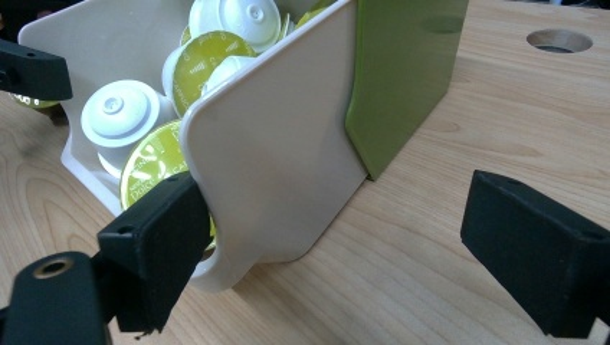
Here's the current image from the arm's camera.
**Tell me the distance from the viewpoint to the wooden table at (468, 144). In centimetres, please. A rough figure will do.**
I'd estimate 21 cm.

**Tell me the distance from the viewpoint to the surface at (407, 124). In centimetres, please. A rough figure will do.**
I'd estimate 20 cm.

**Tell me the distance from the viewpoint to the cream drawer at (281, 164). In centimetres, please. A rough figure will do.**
I'd estimate 11 cm.

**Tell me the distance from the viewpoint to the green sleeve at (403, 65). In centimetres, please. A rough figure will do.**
I'd estimate 16 cm.

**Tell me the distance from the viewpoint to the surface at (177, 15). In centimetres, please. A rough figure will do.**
I'd estimate 20 cm.

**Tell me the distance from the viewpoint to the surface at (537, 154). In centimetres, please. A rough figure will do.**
I'd estimate 20 cm.

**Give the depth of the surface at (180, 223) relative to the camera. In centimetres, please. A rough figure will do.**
7 cm, roughly.

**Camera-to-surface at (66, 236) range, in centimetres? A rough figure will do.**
Approximately 20 cm.

